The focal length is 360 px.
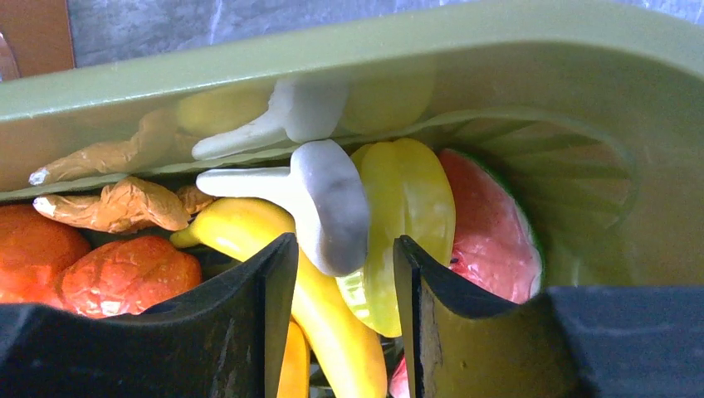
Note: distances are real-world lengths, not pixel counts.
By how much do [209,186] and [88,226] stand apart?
0.079 metres

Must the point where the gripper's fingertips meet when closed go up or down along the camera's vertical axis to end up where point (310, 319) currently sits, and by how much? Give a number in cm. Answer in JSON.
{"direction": "down", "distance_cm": 4.2}

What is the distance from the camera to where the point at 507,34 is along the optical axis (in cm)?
6.6

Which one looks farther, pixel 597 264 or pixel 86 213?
pixel 86 213

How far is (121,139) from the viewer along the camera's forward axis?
106 mm

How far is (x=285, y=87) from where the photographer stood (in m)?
0.077

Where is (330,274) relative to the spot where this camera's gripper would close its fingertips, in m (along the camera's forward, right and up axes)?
(0.005, -0.006, -0.014)

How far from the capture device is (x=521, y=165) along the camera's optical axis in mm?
170

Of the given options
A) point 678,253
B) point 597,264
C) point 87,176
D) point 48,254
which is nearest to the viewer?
point 678,253

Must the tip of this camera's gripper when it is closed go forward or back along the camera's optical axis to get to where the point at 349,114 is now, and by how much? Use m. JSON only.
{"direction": "back", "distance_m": 0.033}

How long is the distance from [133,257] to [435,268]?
0.525 ft

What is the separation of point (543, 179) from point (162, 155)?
163mm

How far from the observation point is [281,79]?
0.236 ft

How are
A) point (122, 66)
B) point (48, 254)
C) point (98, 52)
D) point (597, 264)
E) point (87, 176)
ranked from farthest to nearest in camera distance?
1. point (98, 52)
2. point (48, 254)
3. point (87, 176)
4. point (597, 264)
5. point (122, 66)

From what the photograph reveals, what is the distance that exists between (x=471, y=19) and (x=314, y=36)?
3.0cm

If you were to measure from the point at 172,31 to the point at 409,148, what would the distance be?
0.182 metres

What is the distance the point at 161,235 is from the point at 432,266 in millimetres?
173

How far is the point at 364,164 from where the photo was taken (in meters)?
0.168

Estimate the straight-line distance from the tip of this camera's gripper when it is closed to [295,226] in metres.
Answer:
0.045

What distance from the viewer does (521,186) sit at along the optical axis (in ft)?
0.599

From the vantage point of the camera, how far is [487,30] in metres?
0.066

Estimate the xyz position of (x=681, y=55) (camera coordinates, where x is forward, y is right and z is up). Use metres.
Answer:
(0.064, 0.058, 0.026)

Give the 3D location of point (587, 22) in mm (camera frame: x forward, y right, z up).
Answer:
(65, 42, 32)

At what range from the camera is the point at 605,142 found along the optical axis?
0.102 metres

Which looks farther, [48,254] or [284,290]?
[48,254]

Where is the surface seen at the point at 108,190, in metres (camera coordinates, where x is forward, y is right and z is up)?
(0.181, -0.127, 0.004)

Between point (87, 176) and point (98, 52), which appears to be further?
point (98, 52)
